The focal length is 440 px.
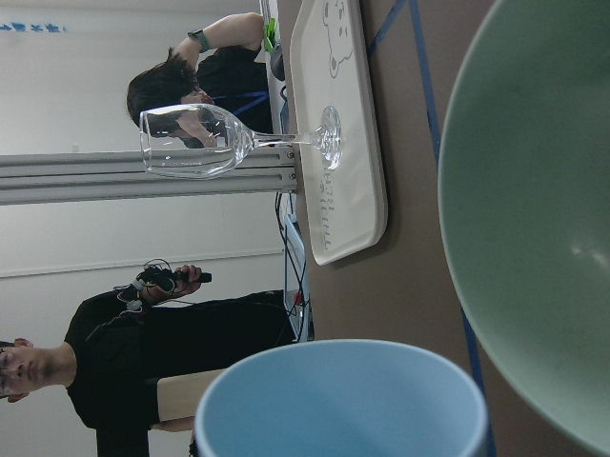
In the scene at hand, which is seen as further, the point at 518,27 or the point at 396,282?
the point at 396,282

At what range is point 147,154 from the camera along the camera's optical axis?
430mm

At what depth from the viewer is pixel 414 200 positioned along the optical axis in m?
0.319

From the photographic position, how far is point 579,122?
0.162m

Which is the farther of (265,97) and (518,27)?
(265,97)

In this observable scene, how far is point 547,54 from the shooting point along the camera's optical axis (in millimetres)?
153

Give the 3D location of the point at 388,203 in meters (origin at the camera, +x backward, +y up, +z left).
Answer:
(-0.363, 0.023, -0.068)

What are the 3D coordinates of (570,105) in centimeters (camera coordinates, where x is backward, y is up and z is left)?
(-16.2, 4.6, -9.7)

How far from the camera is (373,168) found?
0.359m

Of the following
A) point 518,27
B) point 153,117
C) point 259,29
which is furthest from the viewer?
point 259,29

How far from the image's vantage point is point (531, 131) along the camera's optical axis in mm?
168

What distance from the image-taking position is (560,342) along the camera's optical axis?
15.1 cm

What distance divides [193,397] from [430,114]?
3.484 feet

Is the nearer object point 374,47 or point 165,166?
point 374,47

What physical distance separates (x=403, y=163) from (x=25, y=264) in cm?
248.6

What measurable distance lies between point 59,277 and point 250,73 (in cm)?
158.2

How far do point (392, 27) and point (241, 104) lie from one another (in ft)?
3.881

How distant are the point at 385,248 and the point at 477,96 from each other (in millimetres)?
220

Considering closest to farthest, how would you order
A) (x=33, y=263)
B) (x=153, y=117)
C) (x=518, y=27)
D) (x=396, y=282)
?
(x=518, y=27)
(x=396, y=282)
(x=153, y=117)
(x=33, y=263)

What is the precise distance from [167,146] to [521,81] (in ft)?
1.126

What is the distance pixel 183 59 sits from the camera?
1.271 metres

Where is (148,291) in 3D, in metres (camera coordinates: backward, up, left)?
(-1.607, -0.220, 0.570)

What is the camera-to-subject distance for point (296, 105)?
58.9cm
